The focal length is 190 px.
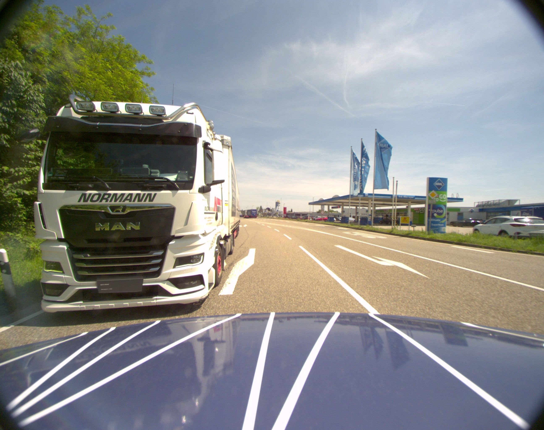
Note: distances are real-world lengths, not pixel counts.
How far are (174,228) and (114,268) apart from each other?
3.49 ft

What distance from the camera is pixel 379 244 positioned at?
10.1 meters

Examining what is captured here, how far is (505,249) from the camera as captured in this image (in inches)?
312

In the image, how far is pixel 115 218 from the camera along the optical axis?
9.23ft

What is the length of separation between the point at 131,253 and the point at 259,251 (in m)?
6.32

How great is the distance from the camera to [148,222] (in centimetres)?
289

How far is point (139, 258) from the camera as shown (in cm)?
300

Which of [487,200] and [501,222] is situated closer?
[501,222]

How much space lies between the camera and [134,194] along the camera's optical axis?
292 cm

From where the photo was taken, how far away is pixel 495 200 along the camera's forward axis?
43523mm

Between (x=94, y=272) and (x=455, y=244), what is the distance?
1364 cm

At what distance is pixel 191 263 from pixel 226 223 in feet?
9.31

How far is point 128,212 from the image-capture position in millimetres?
2822

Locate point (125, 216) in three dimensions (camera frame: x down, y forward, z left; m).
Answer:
(0.00, 2.88, 2.23)

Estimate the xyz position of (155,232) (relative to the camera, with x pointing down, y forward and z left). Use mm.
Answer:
(225, 2880, 1773)

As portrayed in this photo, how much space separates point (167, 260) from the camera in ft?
9.61

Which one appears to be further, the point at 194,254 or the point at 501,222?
the point at 501,222

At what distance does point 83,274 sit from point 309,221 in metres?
35.5

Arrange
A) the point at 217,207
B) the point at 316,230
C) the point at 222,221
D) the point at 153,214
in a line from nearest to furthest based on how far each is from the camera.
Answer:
1. the point at 153,214
2. the point at 217,207
3. the point at 222,221
4. the point at 316,230

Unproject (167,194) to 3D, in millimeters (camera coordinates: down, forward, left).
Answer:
(-340, 2938, 1623)

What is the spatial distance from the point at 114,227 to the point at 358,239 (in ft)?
40.2

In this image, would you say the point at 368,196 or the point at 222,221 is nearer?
the point at 222,221

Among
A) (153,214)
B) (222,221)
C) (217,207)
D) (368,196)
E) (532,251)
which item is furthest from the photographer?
(368,196)
